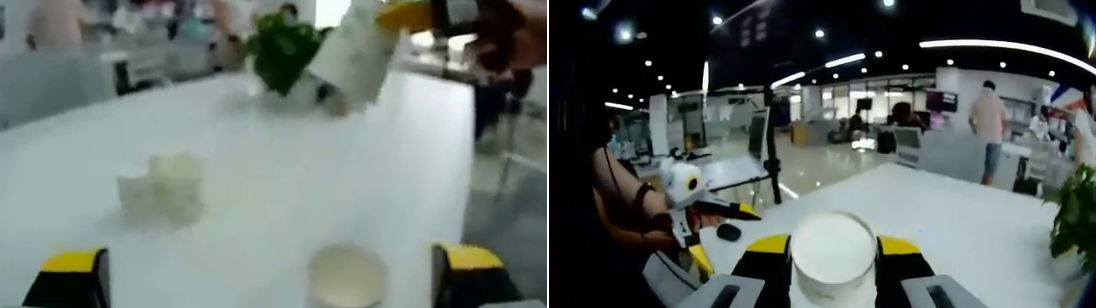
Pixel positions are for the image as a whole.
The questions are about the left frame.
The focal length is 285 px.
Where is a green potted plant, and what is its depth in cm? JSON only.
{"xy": [285, 55], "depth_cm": 78.3}
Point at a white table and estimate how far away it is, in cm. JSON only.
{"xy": [248, 135], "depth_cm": 71.3}
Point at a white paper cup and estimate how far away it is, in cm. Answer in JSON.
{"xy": [358, 57], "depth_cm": 20.8}
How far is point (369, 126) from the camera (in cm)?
79.5
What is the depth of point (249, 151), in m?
0.628
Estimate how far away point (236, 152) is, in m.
0.615
